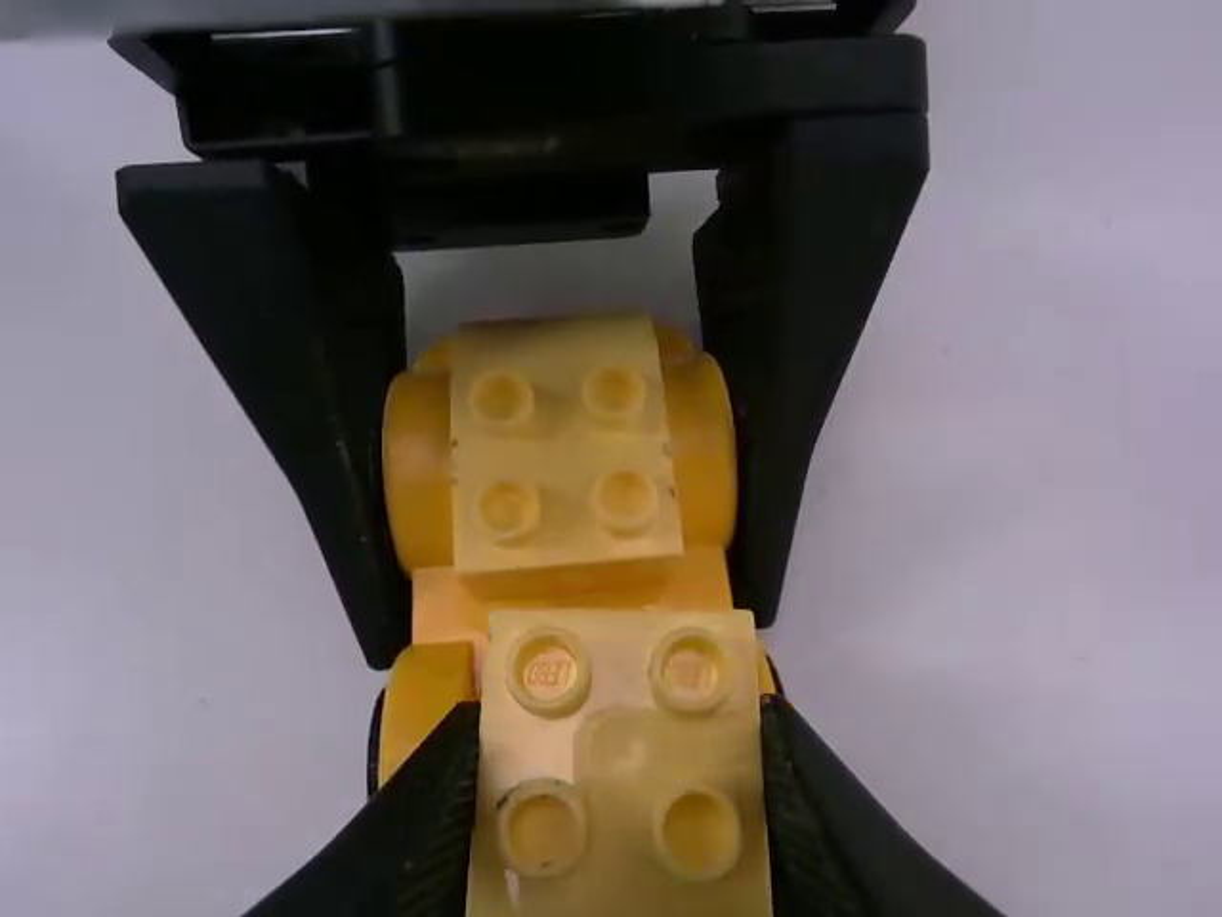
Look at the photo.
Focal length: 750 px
Looking through the camera, the yellow block is about 10.9 cm away.
The estimated width of the yellow block is 3.1 cm.
